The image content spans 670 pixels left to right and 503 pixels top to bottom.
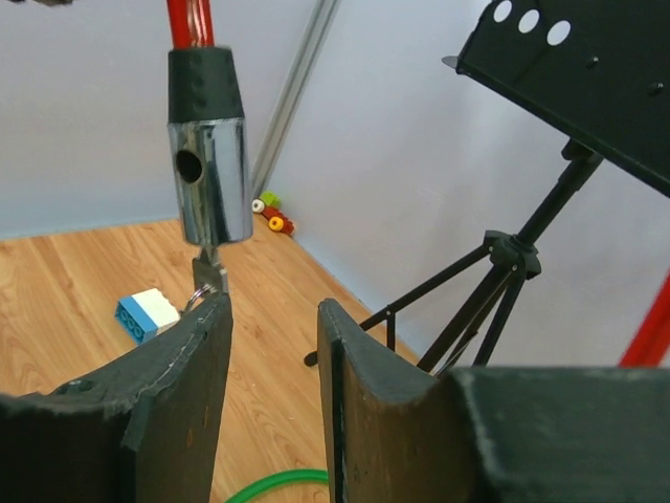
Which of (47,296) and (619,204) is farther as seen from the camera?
(619,204)

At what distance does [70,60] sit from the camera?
565 mm

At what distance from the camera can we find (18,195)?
0.620 metres

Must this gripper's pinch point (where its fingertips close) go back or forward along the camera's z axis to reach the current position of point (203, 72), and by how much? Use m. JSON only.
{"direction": "back", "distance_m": 0.022}

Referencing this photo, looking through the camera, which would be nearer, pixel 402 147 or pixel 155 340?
pixel 155 340

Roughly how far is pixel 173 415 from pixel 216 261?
0.075 m

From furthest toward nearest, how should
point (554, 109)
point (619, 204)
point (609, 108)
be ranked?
point (619, 204)
point (554, 109)
point (609, 108)

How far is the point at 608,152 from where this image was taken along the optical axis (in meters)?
0.384

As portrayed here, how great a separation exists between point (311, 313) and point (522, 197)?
36.7 centimetres

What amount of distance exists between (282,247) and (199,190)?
74.8cm

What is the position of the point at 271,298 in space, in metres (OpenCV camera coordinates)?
(-0.106, 0.077, 0.740)

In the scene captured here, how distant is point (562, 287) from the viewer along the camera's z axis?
0.659 metres

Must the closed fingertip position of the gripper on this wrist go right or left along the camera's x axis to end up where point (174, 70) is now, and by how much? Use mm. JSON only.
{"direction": "left", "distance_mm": 26}

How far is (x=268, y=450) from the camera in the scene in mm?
514

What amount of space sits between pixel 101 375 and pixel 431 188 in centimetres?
71.6

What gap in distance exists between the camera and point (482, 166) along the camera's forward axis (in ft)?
2.295

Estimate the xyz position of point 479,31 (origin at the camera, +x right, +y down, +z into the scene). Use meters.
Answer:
(0.160, -0.244, 0.513)

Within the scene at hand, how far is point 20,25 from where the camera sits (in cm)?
50.2

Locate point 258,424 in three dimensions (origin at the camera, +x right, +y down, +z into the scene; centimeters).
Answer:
(-9.3, 20.8, 53.3)

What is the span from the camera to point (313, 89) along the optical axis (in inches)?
34.13

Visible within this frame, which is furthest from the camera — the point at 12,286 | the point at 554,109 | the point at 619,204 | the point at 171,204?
the point at 171,204

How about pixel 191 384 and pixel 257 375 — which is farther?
pixel 257 375

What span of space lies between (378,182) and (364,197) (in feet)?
0.130

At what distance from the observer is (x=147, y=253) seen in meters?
0.694

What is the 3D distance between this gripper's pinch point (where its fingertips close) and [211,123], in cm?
6.0

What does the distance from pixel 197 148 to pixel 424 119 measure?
666 millimetres

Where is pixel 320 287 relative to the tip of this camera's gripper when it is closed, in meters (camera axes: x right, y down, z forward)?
(-0.007, 0.049, 0.681)
